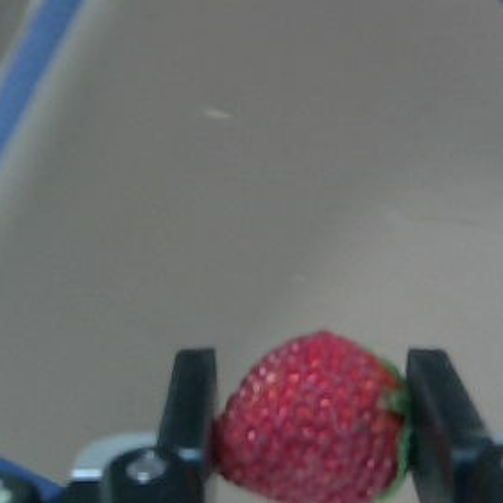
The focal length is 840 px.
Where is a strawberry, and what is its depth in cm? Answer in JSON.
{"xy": [312, 434], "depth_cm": 13.9}
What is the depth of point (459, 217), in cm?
24.2
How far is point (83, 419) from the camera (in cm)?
29.0
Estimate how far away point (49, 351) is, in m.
0.277
